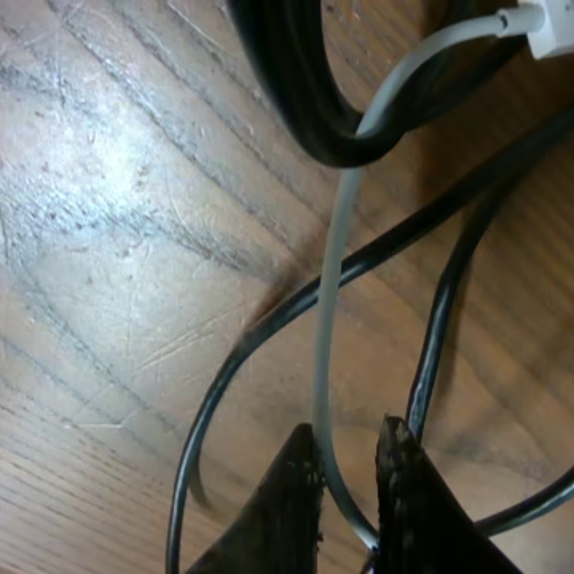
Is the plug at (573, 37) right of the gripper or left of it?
right
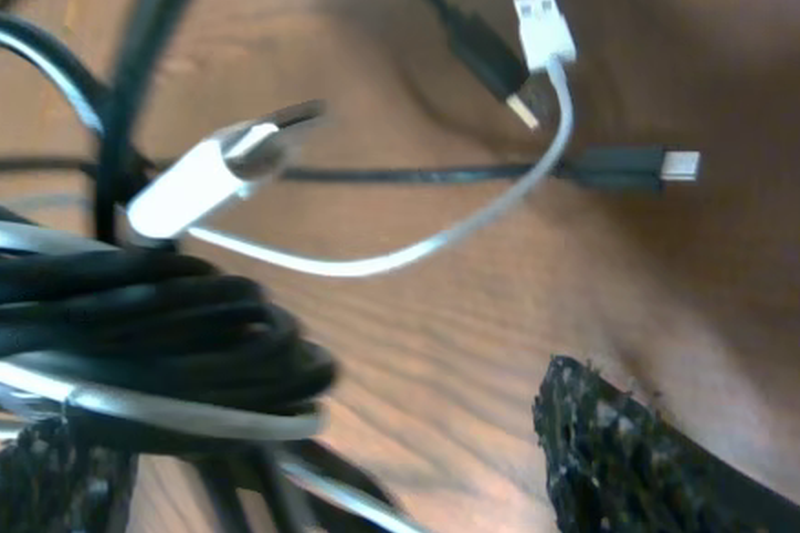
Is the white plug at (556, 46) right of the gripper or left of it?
right
